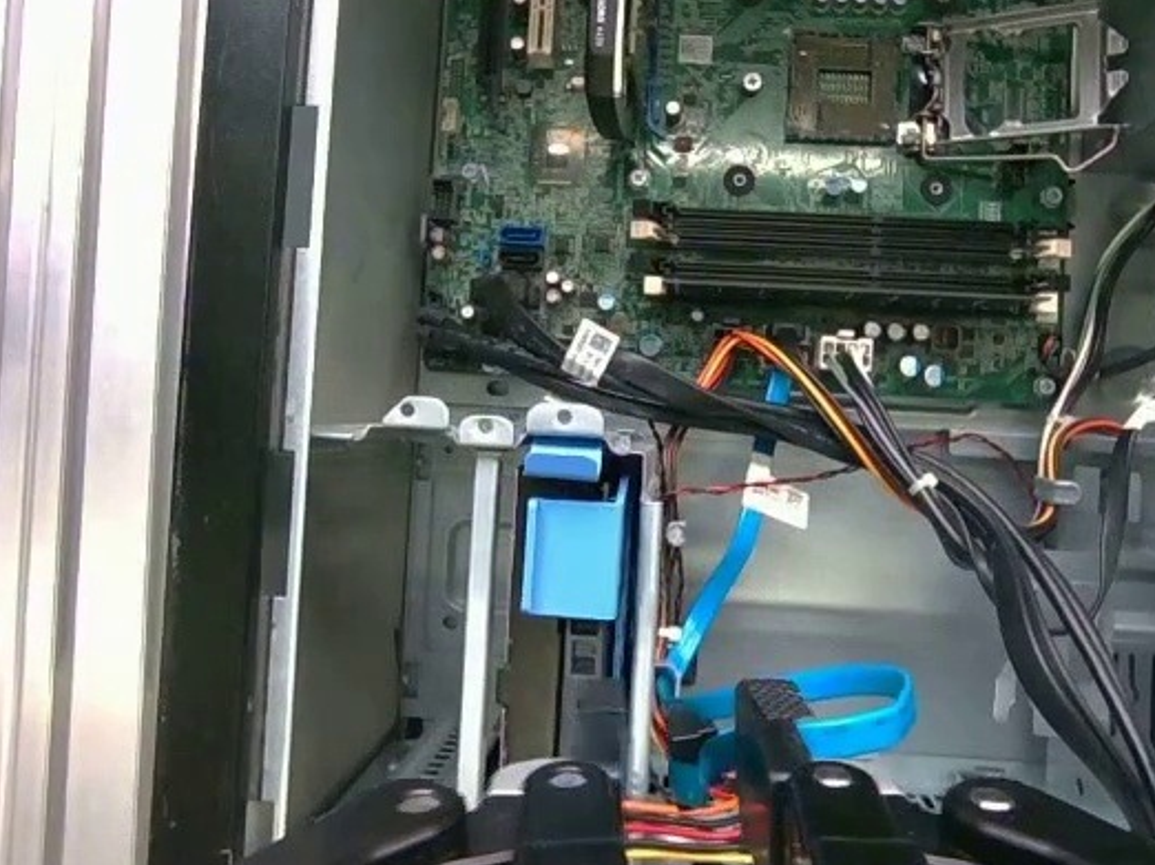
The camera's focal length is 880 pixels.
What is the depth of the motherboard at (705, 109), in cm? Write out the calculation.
Real size ≈ 22.3 cm
Endpoints: (440, 97), (1033, 125)
Size in pixels = √((1033 - 440)² + (125 - 97)²) = 594 px
Distance = focal length × real size / size in pixels = 880 × 22.3 / 594 = 33.0 cm
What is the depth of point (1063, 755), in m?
0.32
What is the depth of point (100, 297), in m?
0.37
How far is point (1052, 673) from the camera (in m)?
0.23
